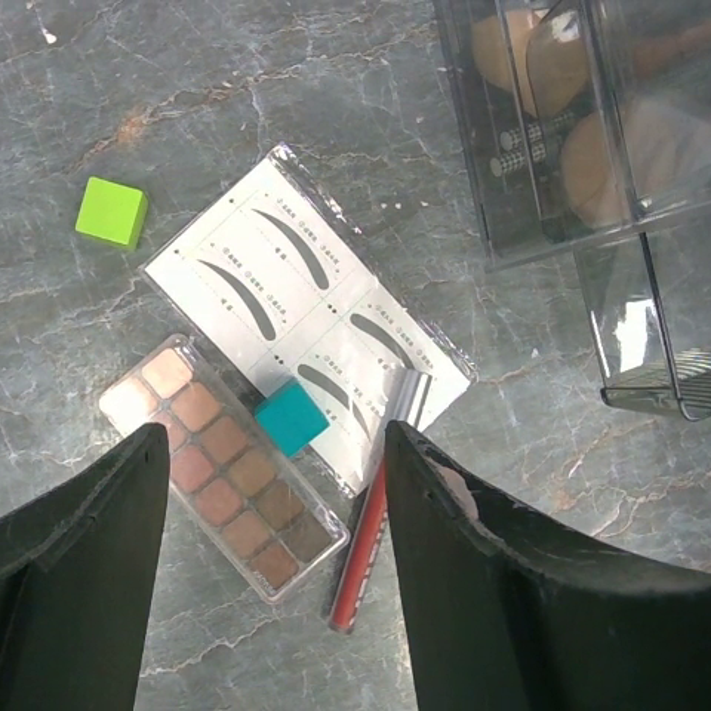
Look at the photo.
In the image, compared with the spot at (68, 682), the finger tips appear higher.
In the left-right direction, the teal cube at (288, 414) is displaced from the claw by 5 millimetres right.
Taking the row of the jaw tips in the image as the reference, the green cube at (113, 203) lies above it.
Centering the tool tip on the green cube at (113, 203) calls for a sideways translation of 71 millimetres left.
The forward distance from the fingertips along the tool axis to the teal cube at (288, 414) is 84 millimetres.
